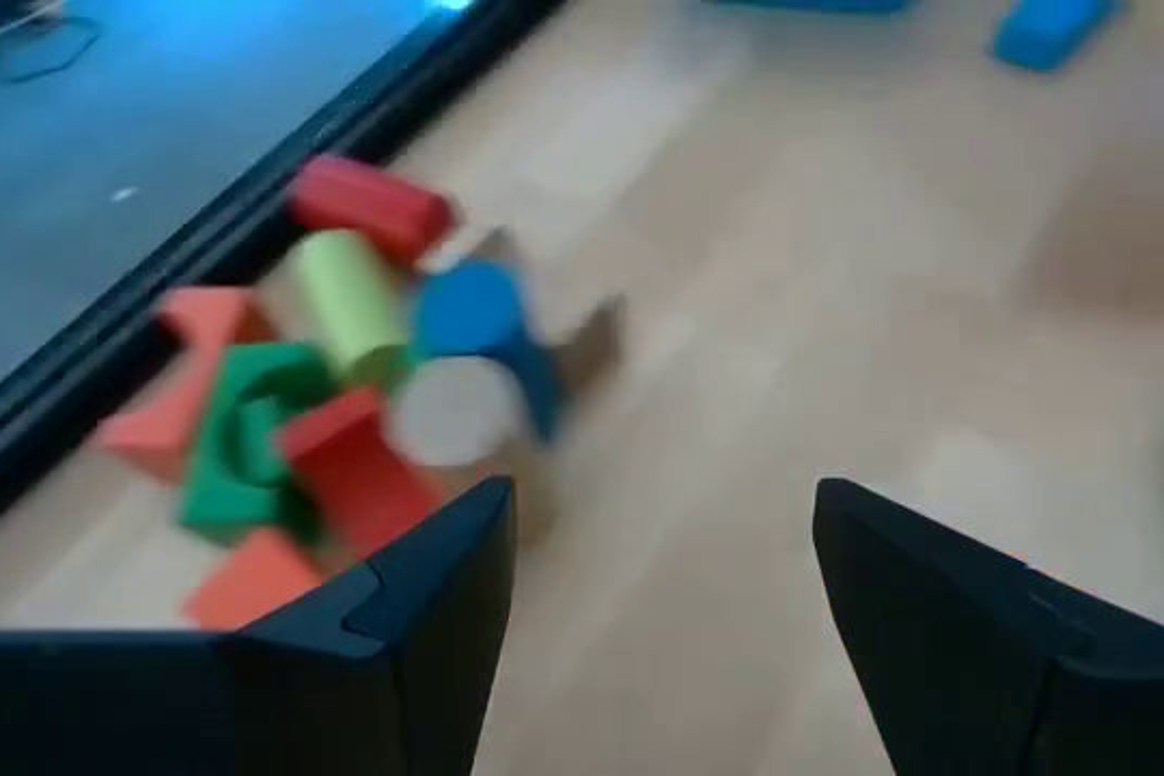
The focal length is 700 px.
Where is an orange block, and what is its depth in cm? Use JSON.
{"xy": [214, 315], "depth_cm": 22.7}
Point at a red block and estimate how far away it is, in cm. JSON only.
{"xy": [356, 197], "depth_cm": 25.5}
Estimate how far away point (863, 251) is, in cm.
24.6
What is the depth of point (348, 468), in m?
0.193
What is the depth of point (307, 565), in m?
0.187
